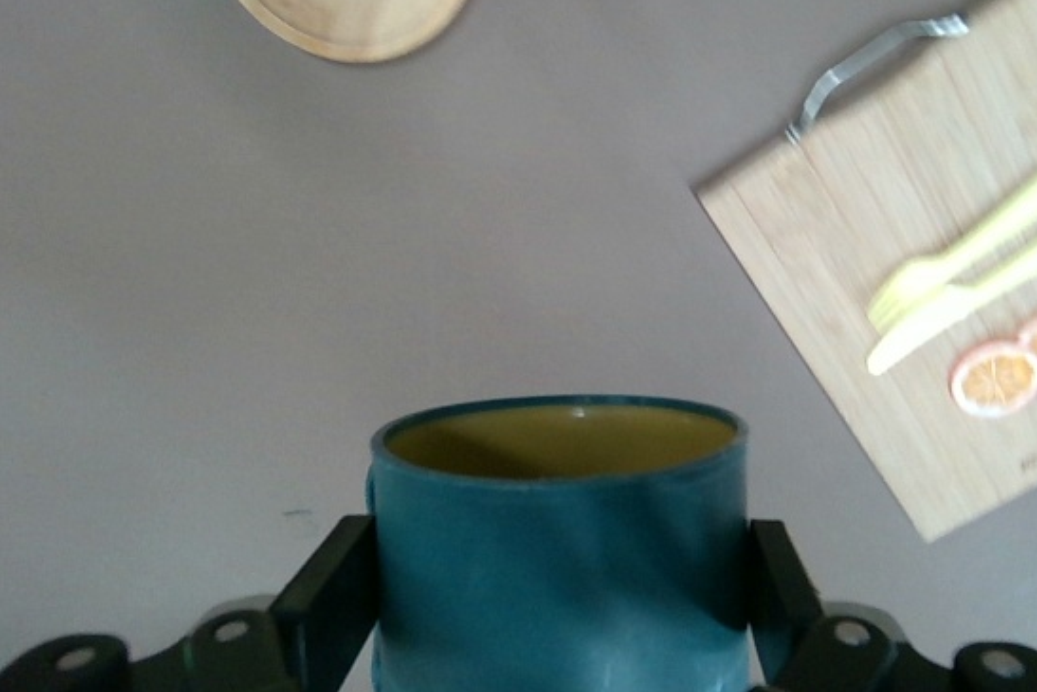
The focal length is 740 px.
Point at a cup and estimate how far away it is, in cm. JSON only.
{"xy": [562, 531], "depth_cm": 11.8}
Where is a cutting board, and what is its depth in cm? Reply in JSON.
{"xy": [895, 171], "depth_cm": 42.9}
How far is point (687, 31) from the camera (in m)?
0.406
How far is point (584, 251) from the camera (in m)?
0.454
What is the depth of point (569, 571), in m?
0.118
